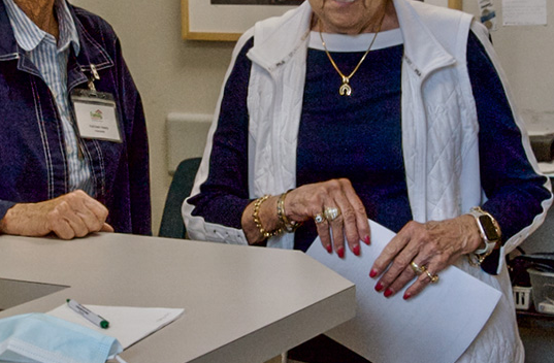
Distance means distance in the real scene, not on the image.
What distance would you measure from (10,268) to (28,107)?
467 millimetres

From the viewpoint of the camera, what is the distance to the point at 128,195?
7.22 ft

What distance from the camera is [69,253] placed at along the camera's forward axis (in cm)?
172

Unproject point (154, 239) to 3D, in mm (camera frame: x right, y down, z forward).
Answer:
(-211, 100, 1808)

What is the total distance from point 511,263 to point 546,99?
24.5 inches

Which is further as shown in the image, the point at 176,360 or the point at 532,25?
the point at 532,25

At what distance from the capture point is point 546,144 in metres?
3.26

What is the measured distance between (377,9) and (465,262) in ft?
1.69

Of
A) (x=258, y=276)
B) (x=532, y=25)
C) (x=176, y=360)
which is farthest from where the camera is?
(x=532, y=25)

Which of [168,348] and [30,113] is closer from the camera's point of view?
[168,348]

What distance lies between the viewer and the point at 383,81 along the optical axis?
196 cm

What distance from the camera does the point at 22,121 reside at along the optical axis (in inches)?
77.7

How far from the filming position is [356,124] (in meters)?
1.95

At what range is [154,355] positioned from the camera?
1.23 meters

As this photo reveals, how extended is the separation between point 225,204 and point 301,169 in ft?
0.52

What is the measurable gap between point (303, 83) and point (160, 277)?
58 centimetres

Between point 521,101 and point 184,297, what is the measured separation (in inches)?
93.0

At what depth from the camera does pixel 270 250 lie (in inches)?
67.7

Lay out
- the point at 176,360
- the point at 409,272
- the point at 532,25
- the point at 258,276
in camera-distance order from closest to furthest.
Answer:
1. the point at 176,360
2. the point at 258,276
3. the point at 409,272
4. the point at 532,25

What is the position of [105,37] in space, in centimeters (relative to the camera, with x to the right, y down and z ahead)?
(-36, -31, 222)

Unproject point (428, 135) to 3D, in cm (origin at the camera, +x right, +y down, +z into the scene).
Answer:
(28, -9, 192)

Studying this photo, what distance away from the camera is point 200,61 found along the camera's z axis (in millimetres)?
4012
